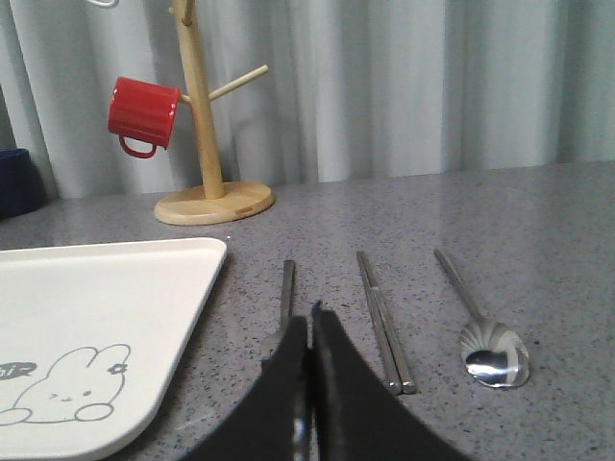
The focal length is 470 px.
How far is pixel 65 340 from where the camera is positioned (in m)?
0.332

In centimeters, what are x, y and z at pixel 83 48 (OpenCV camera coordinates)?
(-30.2, -23.4, 65.2)

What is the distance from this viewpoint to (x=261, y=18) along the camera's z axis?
61.7 cm

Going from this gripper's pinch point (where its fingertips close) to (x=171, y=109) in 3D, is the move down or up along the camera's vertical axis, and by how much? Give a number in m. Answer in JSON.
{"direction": "up", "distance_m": 0.155}

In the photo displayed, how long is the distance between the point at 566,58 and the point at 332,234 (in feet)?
1.344

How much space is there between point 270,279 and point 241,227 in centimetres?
14.0

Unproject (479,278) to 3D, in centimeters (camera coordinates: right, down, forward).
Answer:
(13.6, 4.6, 37.2)

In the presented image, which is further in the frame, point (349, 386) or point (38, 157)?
point (38, 157)

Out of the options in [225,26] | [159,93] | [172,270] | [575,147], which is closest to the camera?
[172,270]

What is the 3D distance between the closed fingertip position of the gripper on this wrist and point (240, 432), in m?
0.050

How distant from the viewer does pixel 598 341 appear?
11.24 inches

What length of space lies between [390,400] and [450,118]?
0.624 metres

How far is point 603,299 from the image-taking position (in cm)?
32.9

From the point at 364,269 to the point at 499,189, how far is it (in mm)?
269

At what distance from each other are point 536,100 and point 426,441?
66.4 centimetres

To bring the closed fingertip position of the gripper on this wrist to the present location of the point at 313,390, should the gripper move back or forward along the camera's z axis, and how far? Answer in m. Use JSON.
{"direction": "back", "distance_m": 0.026}

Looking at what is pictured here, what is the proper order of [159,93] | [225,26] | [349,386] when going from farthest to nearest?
[225,26], [159,93], [349,386]

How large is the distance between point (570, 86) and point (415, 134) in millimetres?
209

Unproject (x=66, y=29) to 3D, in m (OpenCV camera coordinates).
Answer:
(-0.318, -0.254, 0.638)

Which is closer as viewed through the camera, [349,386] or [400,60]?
[349,386]

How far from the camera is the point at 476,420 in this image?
0.770 ft

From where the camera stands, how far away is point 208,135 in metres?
0.573

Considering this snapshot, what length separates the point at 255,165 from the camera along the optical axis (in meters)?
0.681

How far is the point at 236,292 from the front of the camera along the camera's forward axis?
38.1 centimetres

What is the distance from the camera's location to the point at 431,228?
48.0cm

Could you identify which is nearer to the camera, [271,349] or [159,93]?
[271,349]

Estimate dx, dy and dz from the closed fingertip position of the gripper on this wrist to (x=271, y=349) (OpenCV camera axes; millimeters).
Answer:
(-24, 51, 185)
